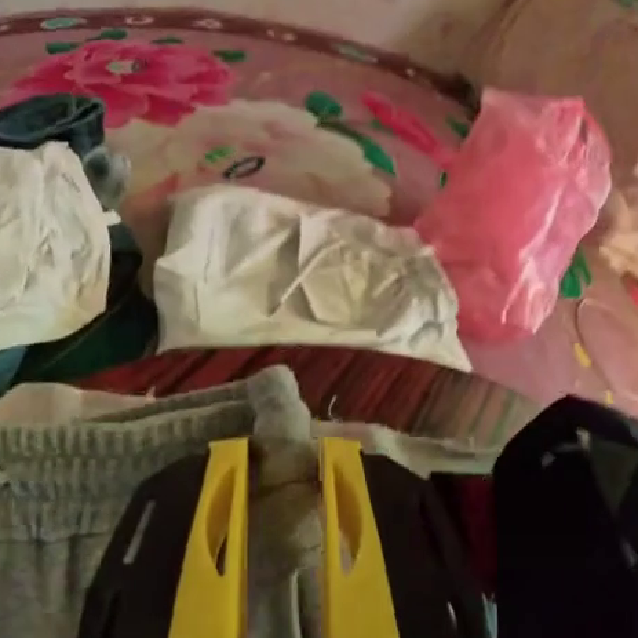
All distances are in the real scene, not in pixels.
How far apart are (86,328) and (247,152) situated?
550mm

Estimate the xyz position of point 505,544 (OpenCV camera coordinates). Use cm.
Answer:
(15.3, 16.4, 24.8)

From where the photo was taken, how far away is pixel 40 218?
0.374 metres

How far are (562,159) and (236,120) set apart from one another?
2.221ft

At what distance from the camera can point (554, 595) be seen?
0.664 ft

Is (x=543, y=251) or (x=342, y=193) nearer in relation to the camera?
(x=543, y=251)

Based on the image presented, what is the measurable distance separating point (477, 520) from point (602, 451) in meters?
0.115

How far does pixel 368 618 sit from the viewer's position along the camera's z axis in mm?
55

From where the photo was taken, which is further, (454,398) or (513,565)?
(454,398)

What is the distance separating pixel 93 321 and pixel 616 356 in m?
1.108

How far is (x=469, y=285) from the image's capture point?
23.97 inches

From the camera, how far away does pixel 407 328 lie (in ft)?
1.623

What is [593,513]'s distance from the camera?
0.700ft

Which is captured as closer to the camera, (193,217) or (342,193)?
(193,217)

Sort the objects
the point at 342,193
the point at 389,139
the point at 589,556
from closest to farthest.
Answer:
the point at 589,556 < the point at 342,193 < the point at 389,139

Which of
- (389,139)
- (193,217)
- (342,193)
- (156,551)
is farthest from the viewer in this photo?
(389,139)

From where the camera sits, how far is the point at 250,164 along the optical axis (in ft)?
2.489

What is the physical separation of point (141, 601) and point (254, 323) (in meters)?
0.389

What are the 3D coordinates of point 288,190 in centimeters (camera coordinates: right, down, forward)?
(-5.3, -24.6, 73.9)

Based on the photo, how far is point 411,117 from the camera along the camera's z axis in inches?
49.33

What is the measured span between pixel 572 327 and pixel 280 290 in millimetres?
709

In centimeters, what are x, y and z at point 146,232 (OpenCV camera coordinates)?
(-25.6, -14.5, 56.5)

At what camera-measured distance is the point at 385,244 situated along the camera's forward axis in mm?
598
